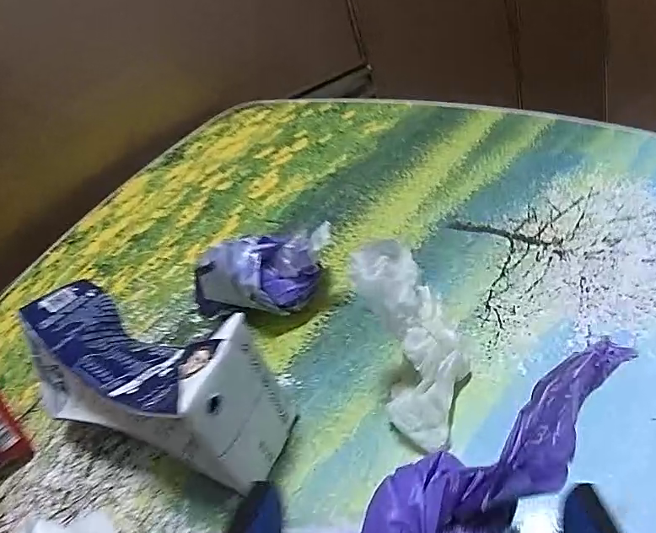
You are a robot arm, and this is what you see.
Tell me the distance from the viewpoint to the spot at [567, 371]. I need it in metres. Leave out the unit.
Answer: 0.095
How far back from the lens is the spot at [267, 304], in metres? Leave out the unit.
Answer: 0.215
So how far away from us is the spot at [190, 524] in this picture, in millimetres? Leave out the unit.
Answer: 162
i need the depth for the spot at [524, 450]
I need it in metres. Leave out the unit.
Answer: 0.098
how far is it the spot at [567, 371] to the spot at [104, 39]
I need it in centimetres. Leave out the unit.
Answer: 49.4
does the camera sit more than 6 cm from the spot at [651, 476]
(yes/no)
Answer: yes
